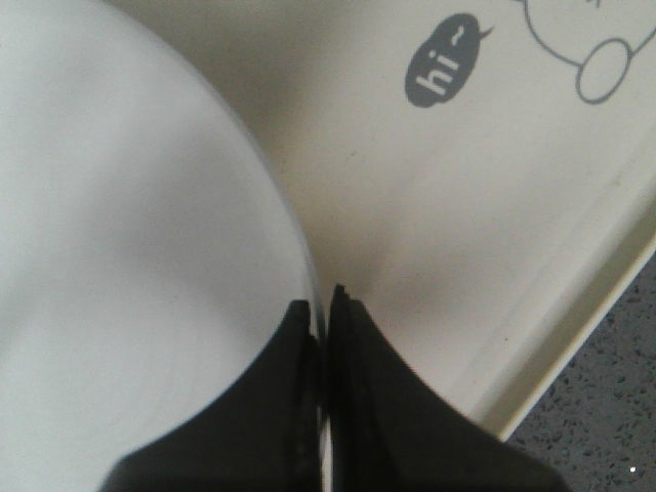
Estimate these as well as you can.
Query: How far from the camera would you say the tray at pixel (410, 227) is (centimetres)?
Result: Looks like 16.2 cm.
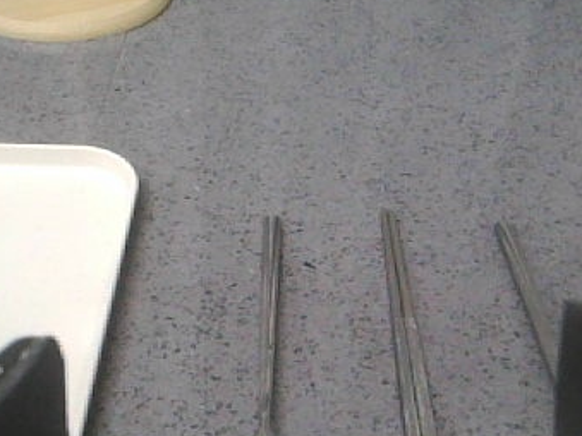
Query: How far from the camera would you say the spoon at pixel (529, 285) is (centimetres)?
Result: Looks like 39.7 cm.
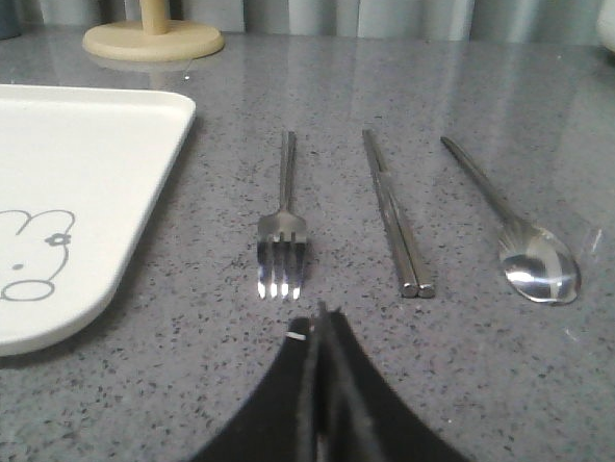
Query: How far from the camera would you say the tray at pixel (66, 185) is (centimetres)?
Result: Looks like 29.4 cm.
